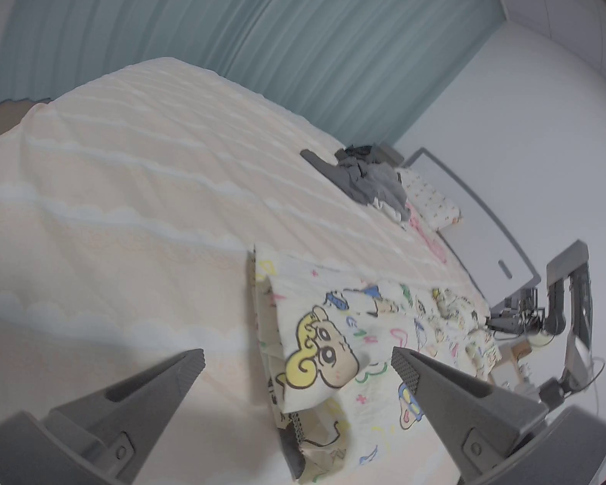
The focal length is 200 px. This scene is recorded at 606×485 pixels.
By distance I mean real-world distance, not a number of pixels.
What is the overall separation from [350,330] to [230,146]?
290 mm

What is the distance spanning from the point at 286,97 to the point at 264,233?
1434 mm

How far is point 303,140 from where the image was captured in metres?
0.57

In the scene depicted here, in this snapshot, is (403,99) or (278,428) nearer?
(278,428)

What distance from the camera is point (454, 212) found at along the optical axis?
50.74 inches

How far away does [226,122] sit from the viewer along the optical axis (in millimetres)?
339

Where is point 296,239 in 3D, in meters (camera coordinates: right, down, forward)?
(-0.007, -0.003, 0.206)

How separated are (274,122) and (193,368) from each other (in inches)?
24.86

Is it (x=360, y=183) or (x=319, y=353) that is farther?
(x=360, y=183)

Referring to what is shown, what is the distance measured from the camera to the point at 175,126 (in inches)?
8.90

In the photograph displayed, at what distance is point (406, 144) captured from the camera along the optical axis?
5.713ft

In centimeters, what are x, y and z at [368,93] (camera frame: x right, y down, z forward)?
(53.2, -120.3, 135.6)

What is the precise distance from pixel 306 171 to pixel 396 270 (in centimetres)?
25.8

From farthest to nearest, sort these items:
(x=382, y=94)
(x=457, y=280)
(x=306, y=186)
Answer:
(x=382, y=94) > (x=457, y=280) > (x=306, y=186)

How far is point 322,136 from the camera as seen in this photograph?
0.93 m

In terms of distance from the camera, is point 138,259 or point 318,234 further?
point 318,234

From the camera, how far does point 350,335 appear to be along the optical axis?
11.6cm

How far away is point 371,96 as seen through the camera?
1381mm

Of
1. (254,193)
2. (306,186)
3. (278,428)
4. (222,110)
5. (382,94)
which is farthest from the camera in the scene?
(382,94)

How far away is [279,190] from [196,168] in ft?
0.36

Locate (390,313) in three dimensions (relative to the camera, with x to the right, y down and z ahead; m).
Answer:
(0.078, 0.062, 0.162)

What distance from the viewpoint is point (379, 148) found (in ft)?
6.03

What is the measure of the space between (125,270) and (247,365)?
0.09 meters
